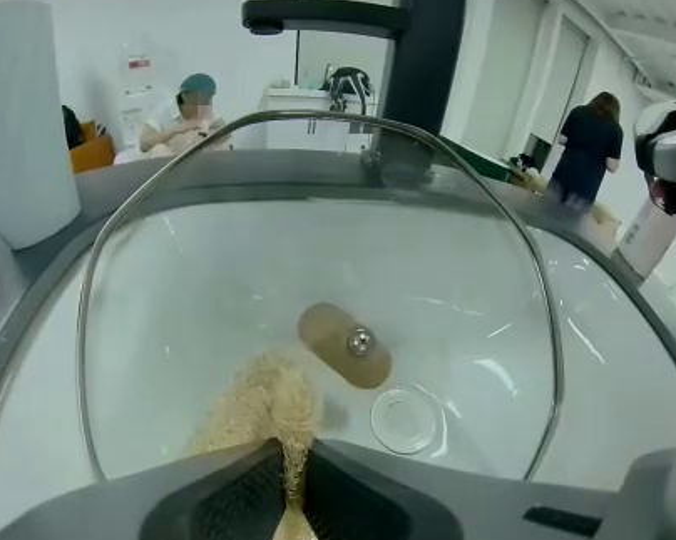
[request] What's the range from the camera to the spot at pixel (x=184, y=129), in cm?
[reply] about 132.1 centimetres
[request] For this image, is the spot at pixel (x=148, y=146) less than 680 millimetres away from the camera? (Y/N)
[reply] N
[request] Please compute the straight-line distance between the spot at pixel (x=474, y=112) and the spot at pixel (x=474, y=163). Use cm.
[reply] about 93.0 centimetres
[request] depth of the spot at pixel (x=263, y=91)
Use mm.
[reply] about 2057 millimetres
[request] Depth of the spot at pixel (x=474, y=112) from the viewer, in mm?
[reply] about 2603 millimetres
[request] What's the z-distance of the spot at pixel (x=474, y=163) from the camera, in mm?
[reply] about 2212 millimetres
